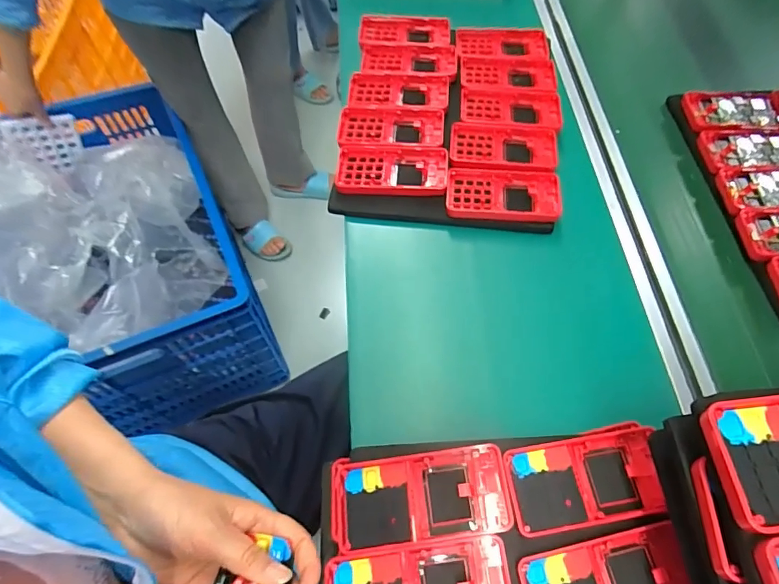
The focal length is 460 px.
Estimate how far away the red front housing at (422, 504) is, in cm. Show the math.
Opposite edges: (330, 509), (508, 484)
Real size ~ 13.0 cm
Apparent size = sqrt((508 - 330)**2 + (509 - 484)**2) = 180 px
Depth = focal length * real size / apparent size = 460 * 13.0 / 180 = 33.2 cm
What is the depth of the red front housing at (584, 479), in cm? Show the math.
Opposite edges: (512, 495), (655, 466)
Real size ~ 10.8 cm
Apparent size = sqrt((655 - 512)**2 + (495 - 466)**2) = 146 px
Depth = focal length * real size / apparent size = 460 * 10.8 / 146 = 34.0 cm
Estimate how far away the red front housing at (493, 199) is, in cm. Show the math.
Opposite edges: (445, 193), (562, 199)
Real size ~ 12.7 cm
Apparent size = sqrt((562 - 445)**2 + (199 - 193)**2) = 117 px
Depth = focal length * real size / apparent size = 460 * 12.7 / 117 = 49.9 cm
